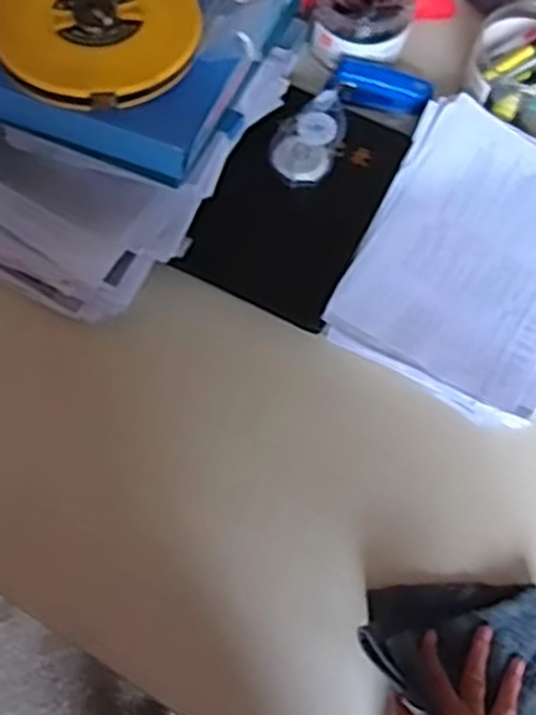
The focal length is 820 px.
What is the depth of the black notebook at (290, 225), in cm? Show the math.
Edge pixels: (348, 109), (254, 306)
True span ≈ 22.8 cm
Span in the image = √((348 − 254)² + (306 − 109)²) = 218 px
Distance = focal length × true span ÷ span in the image = 820 × 22.8 ÷ 218 = 85.8 cm
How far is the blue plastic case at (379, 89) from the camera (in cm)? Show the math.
Edge pixels: (330, 76), (431, 99)
True span ≈ 11.8 cm
Span in the image = √((431 − 330)² + (99 − 76)²) = 104 px
Distance = focal length × true span ÷ span in the image = 820 × 11.8 ÷ 104 = 93.0 cm
